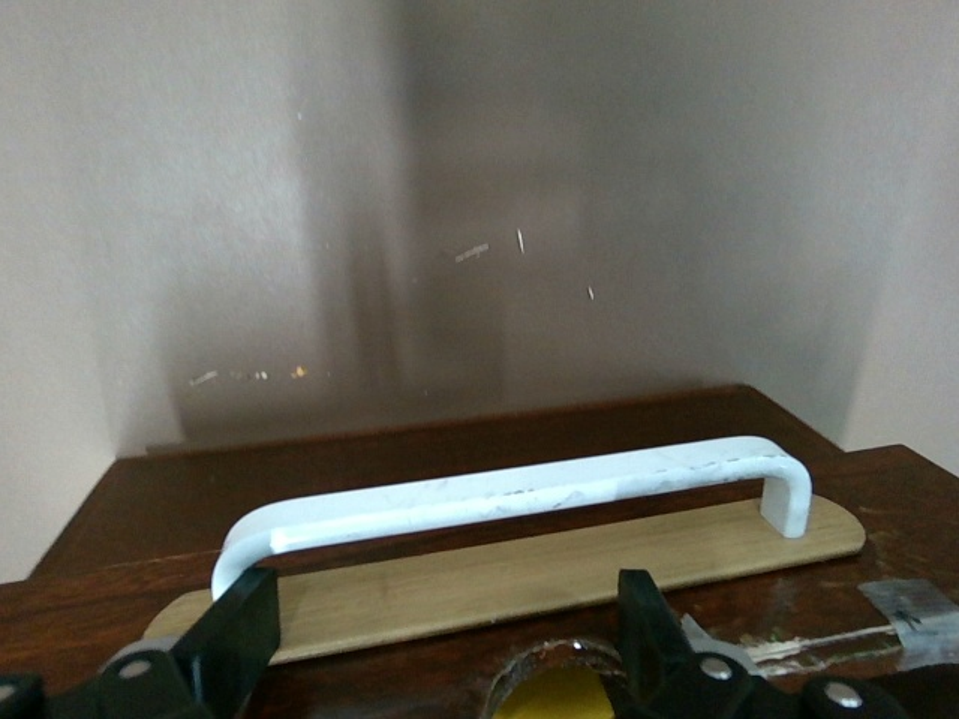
### How much should the claw move across and up or down to aim at the white handle? Answer in a sentence.
The alignment correction needed for the white handle in the end effector's frame is 2.6 centimeters to the left and 2.7 centimeters up.

### depth from camera for the white handle
Answer in a sentence.
Along the camera's viewing axis, the white handle is 14.2 centimeters out.

